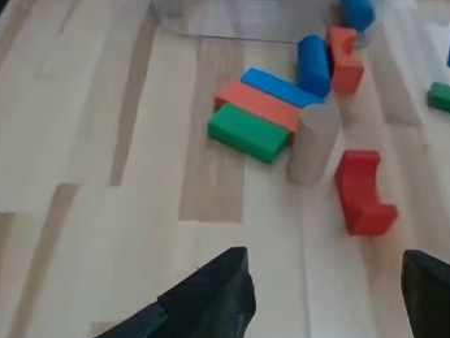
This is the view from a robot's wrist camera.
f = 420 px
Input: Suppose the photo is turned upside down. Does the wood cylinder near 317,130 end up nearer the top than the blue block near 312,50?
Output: yes
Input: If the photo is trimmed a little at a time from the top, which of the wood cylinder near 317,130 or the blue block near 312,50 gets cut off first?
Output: the blue block
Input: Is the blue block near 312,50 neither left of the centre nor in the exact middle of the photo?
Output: yes
